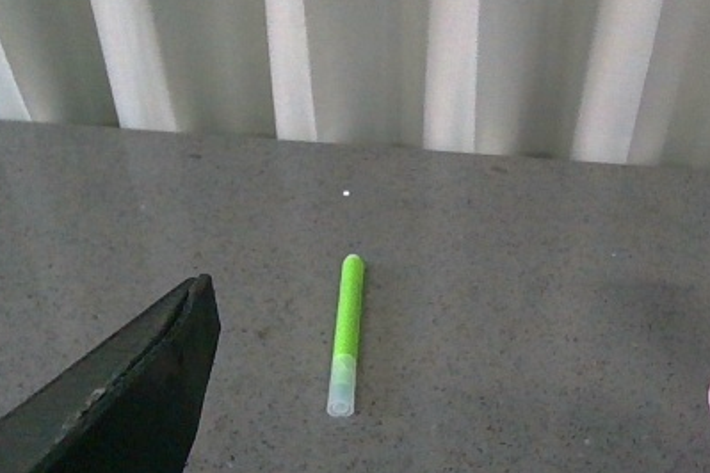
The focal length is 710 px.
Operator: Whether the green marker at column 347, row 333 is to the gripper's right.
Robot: no
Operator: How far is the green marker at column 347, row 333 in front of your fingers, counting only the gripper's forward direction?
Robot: Roughly 10.5 in.
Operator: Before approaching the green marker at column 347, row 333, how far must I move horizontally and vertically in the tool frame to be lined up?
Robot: Left 2.5 in, down 10.3 in.
